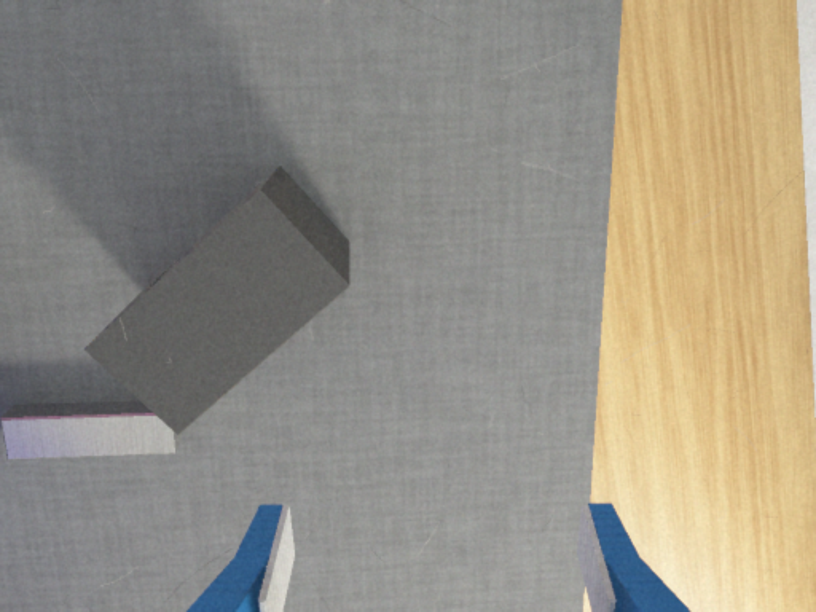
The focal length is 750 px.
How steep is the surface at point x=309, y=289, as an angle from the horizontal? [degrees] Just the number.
0
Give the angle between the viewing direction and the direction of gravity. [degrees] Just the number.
17
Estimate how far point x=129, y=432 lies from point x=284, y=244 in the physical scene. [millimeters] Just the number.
119
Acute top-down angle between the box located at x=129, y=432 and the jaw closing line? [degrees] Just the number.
1
